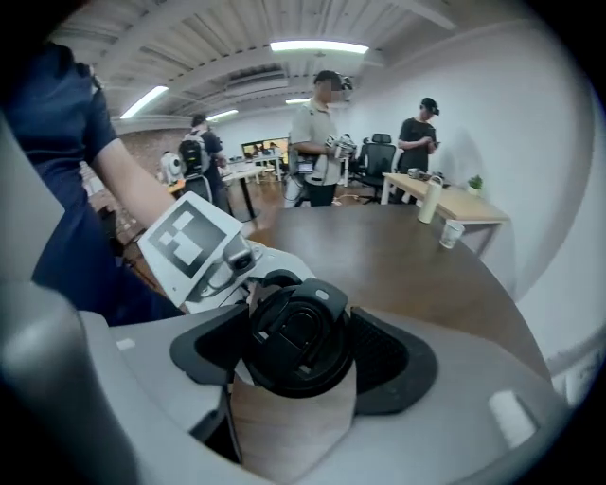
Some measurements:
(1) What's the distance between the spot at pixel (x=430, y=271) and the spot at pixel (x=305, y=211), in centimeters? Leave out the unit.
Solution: 52.5
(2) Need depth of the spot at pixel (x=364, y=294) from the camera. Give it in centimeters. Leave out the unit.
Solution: 31.0
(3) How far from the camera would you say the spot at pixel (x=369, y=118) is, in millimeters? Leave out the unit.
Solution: 2556
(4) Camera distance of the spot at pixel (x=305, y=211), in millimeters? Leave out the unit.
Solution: 643
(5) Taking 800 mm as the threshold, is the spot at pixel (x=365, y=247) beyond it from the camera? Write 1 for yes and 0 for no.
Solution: 0
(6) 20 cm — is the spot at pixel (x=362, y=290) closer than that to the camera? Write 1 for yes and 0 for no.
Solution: 0
